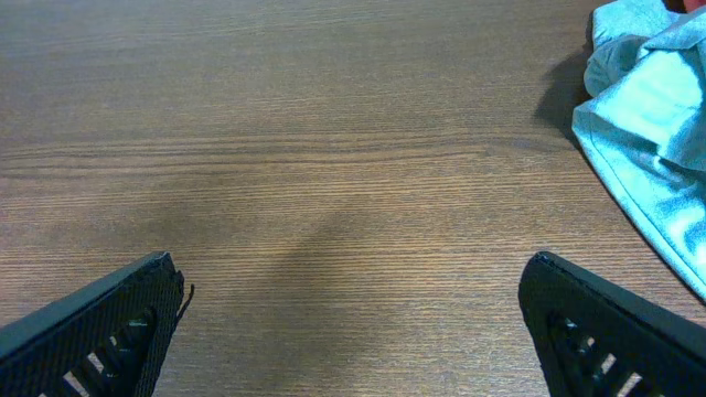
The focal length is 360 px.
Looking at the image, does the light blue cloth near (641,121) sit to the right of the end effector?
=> yes
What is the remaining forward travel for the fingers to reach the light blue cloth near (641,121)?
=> Estimated 6.0 in.
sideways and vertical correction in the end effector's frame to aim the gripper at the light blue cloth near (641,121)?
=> Shift 7.2 in to the right and 0.8 in up.
